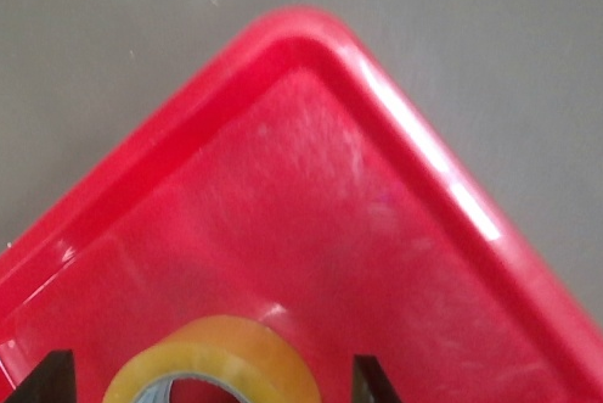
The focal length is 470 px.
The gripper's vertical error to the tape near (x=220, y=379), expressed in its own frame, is 1.0in down.
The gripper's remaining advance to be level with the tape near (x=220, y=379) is 1.6in.
